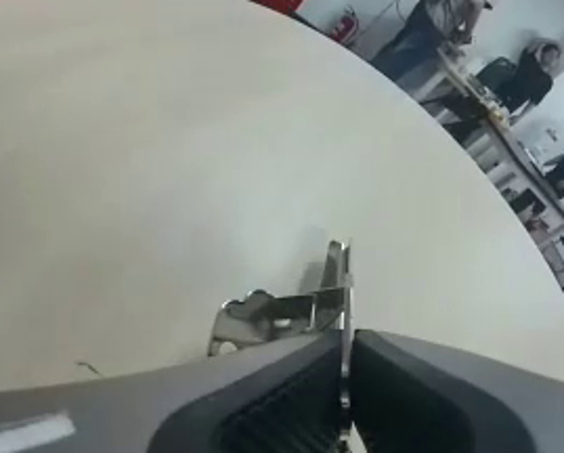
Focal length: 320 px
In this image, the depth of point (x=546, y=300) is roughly 38.3 cm.
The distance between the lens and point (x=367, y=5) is 183.9 cm.
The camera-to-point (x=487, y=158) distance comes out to 207.7 cm.
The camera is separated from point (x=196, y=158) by 21.9 cm.
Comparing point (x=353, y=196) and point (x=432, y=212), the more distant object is point (x=432, y=212).
